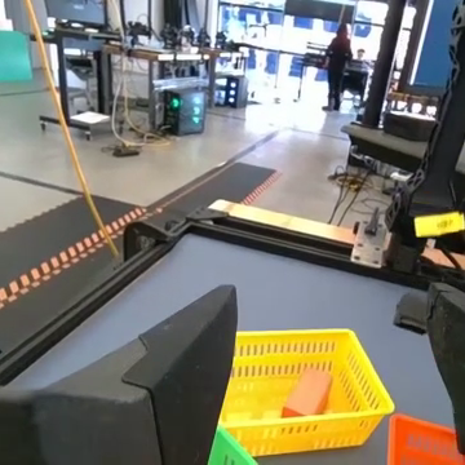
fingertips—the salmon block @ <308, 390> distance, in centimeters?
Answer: The salmon block @ <308, 390> is 31.4 centimeters away.
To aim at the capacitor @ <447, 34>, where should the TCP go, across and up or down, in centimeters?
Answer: This photo doesn't show any capacitor.
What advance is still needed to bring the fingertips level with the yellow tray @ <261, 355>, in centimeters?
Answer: Approx. 26.8 centimeters.
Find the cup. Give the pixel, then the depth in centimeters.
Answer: I don't see the cup anywhere in the frame.
